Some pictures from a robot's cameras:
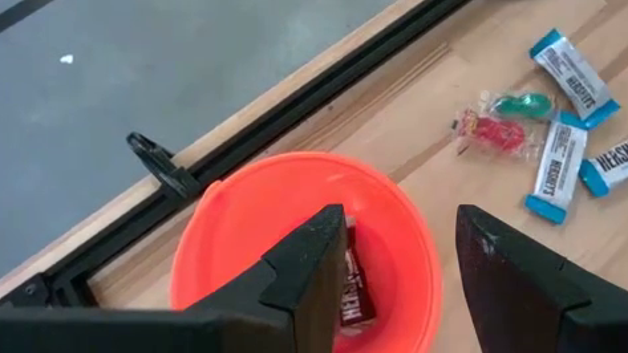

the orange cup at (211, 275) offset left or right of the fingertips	10.7 cm left
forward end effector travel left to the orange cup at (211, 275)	12.8 cm
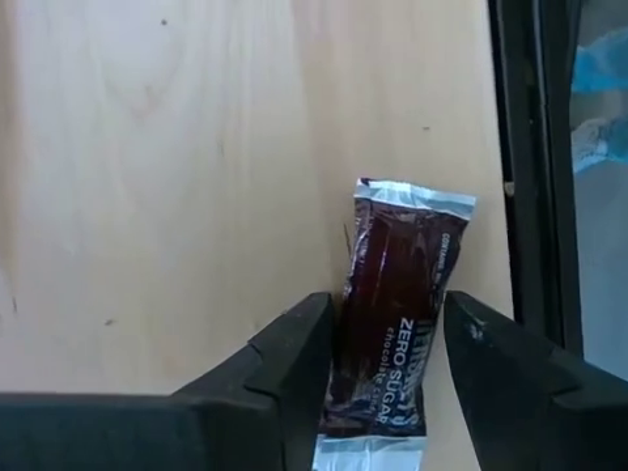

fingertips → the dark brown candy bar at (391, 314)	1.5 cm
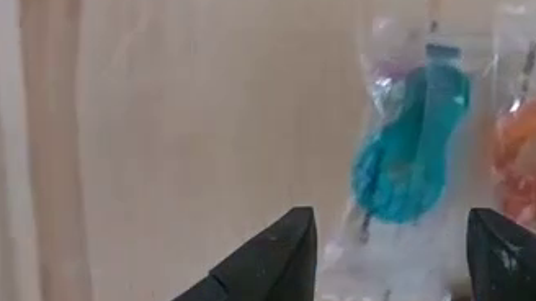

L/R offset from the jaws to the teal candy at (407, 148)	0.5 cm right
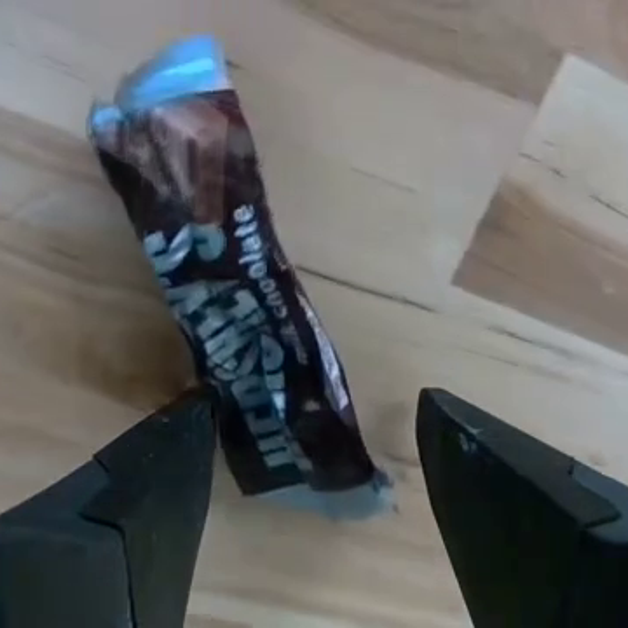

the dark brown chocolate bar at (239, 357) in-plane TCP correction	1.5 cm left / 1.9 cm up
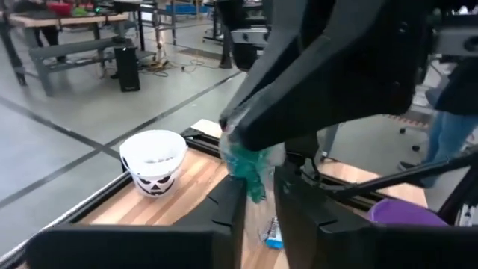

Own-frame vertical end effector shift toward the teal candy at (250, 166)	Up
